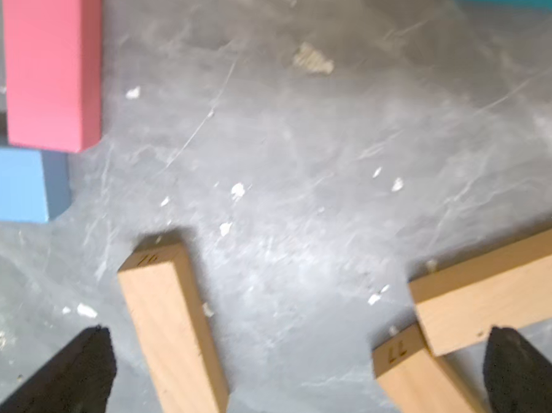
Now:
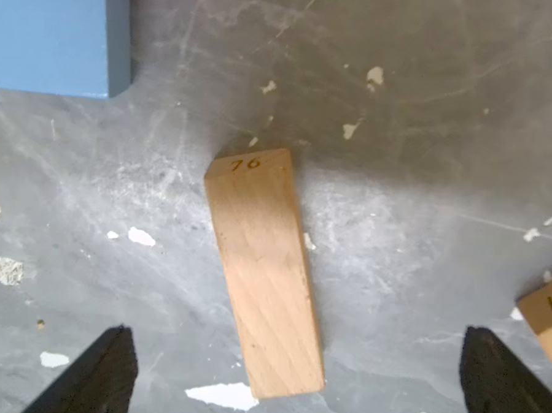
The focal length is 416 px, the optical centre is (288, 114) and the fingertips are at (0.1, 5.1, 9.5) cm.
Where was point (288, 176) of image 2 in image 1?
[182, 263]
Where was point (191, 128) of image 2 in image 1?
[114, 233]
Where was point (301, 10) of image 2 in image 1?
[180, 149]
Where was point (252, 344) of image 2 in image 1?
[164, 390]
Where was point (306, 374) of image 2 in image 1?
out of view
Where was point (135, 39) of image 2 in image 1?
[70, 175]
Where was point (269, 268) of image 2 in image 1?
[168, 333]
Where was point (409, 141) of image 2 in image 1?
[269, 234]
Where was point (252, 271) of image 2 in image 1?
[157, 335]
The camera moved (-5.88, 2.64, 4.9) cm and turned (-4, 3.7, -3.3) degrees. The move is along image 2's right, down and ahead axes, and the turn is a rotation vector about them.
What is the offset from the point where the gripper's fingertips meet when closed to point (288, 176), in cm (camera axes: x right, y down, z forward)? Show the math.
In image 1: (182, 263)
Lens distortion: small
Without the rotation = (182, 263) rotated by (4, -3.7, 3.3) degrees = (148, 226)
Shift in x = 148 - 288 = -140 px
Pixels from centre = 148 - 288 = -140 px
Depth = (focal length * move right - pixels from centre * move ahead) / shift = (416 * (-5.88) - (-140) * 4.9) / (-140) = (-2446.08 - (-686)) / (-140) = -1760.08 / (-140) = 12.6 cm
Right of the camera = (x - centre x) * depth / focal length = (288 - 288) * 12.6 / 416 = 0.0 cm
Down from the camera = (y - centre y) * depth / focal length = (176 - 114) * 12.6 / 416 = 1.9 cm
Offset = (right, down, depth) - fingertips = (0.0, 1.9, 12.6) - (0.1, 5.1, 9.5) = (-0.1, -3.2, 3.1) cm
Between the fingers? no
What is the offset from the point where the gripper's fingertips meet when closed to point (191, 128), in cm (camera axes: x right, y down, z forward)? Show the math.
In image 1: (114, 233)
Lens distortion: small
Without the rotation = (114, 233) rotated by (4, -3.7, 3.3) degrees = (79, 194)
Shift in x = 79 - 191 = -112 px
Pixels from centre = 79 - 288 = -209 px
Depth = (focal length * move right - pixels from centre * move ahead) / shift = (416 * (-5.88) - (-209) * 4.9) / (-112) = (-2446.08 - (-1024.1)) / (-112) = -1421.98 / (-112) = 12.7 cm
Right of the camera = (x - centre x) * depth / focal length = (191 - 288) * 12.7 / 416 = -3.0 cm
Down from the camera = (y - centre y) * depth / focal length = (128 - 114) * 12.7 / 416 = 0.4 cm
Offset = (right, down, depth) - fingertips = (-3.0, 0.4, 12.7) - (0.1, 5.1, 9.5) = (-3.1, -4.7, 3.2) cm
Between the fingers? no
